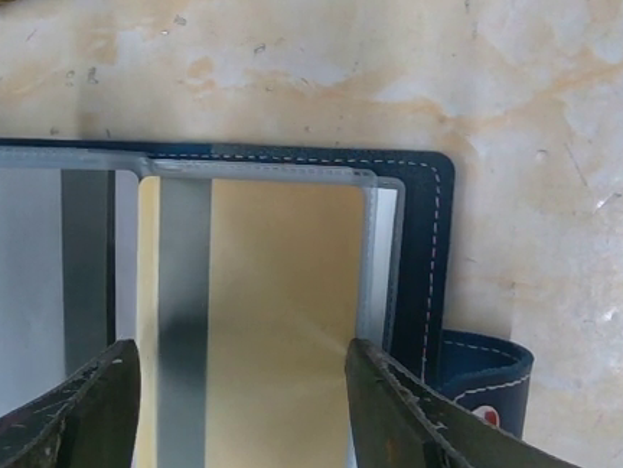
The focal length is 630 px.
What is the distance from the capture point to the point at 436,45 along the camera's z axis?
0.146 metres

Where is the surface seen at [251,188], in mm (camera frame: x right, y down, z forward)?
(-14, -11, 147)

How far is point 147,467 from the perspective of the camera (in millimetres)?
158

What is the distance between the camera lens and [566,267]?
0.144m

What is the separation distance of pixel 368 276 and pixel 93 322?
65 millimetres

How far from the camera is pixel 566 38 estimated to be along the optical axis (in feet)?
0.459

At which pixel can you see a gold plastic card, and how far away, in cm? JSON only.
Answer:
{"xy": [271, 337], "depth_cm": 15.0}

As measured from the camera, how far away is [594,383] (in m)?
0.146

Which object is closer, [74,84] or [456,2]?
[456,2]

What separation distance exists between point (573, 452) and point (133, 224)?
11.6cm

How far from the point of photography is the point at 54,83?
0.167 meters

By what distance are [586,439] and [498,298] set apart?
3.9 cm

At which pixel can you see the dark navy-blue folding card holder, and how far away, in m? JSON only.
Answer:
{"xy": [424, 263], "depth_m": 0.146}

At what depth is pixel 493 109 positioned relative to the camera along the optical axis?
144 mm

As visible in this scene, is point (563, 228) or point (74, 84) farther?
point (74, 84)

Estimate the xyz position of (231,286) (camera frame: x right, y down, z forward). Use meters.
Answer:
(-0.019, 0.013, 0.148)

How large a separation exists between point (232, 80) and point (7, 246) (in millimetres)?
67

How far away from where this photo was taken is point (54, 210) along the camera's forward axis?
0.135 m
